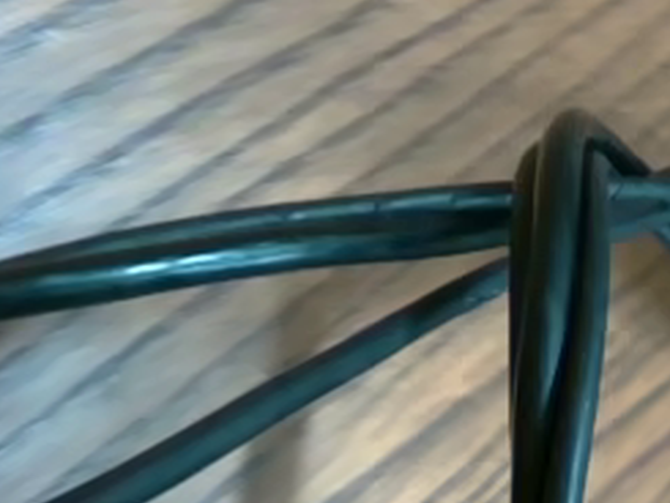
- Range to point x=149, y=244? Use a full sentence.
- Point x=149, y=244 sits 12.4 cm from the camera.
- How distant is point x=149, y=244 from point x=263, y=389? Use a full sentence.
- The actual distance between point x=263, y=389 and point x=149, y=244 is close to 2.5 cm.
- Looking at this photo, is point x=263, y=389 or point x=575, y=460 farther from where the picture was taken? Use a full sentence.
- Of point x=263, y=389 and point x=575, y=460, the one sitting further away is point x=263, y=389.
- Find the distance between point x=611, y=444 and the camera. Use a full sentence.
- Point x=611, y=444 lies at roughly 15.8 cm from the camera.
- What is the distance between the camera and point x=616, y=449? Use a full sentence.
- The camera is separated from point x=616, y=449 by 15.9 cm.
